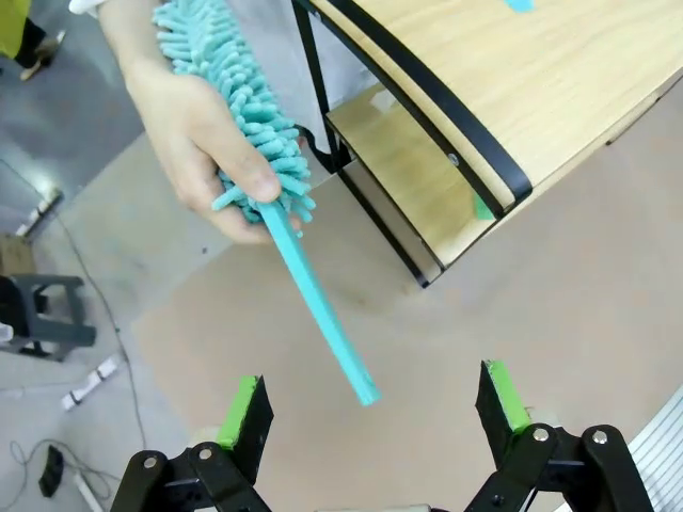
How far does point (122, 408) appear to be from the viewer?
1400 millimetres

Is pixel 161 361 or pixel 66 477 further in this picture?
pixel 66 477

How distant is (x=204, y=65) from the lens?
23.4 centimetres

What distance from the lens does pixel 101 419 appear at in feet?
4.58

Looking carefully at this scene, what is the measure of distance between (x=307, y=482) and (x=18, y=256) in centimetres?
196.1

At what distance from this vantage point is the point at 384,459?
472mm

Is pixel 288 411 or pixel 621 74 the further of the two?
pixel 288 411

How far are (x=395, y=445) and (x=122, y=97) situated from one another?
2.07 metres

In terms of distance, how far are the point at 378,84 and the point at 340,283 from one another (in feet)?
0.85

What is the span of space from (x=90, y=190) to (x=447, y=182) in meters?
1.88

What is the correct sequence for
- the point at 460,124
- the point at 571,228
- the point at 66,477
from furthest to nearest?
1. the point at 66,477
2. the point at 571,228
3. the point at 460,124

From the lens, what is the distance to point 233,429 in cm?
10.5

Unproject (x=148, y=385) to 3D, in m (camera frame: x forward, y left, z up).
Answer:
(1.414, 0.817, -0.509)

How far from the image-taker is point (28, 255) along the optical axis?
1.57 meters

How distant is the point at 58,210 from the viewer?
162.9 cm

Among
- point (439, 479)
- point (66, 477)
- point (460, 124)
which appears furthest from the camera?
point (66, 477)

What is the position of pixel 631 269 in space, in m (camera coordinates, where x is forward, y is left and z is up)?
(0.482, -0.438, -0.010)

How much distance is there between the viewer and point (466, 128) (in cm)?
17.7

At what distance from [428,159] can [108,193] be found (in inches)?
68.95

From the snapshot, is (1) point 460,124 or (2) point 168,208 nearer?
(1) point 460,124

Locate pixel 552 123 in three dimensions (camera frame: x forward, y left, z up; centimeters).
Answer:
(17.7, -11.0, 7.5)

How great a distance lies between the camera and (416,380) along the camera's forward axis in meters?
0.49

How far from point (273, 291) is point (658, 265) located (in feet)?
1.98
